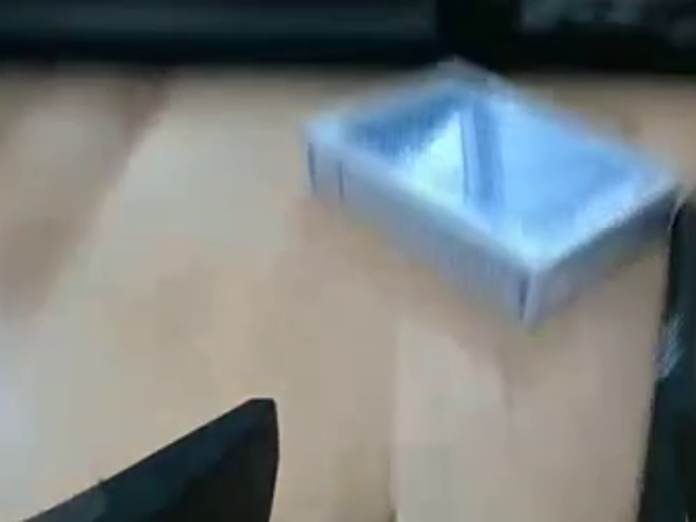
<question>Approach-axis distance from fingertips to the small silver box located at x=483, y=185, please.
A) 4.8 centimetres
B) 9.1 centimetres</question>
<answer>B) 9.1 centimetres</answer>
